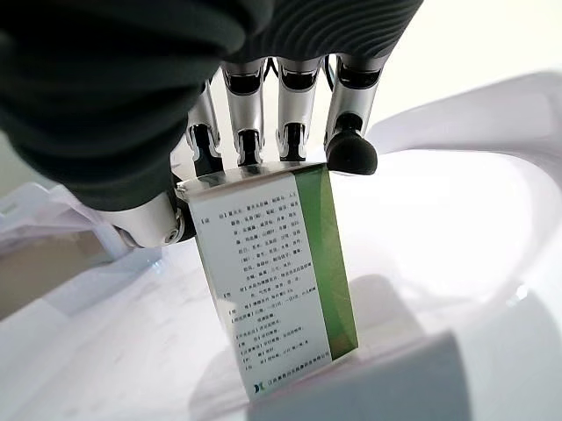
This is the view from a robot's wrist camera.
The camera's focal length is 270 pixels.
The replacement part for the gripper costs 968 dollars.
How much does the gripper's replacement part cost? The replacement part costs 968 dollars.
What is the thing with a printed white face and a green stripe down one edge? A small printed box
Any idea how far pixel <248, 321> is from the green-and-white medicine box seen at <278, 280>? approx 0.014 meters
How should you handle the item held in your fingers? Grip it gently but securely near its top so that it doesn't get crushed or slip out.
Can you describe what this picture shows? A robotic hand with black and silvery fingers holds a white and green box covered in small printed text above a bright white surface.
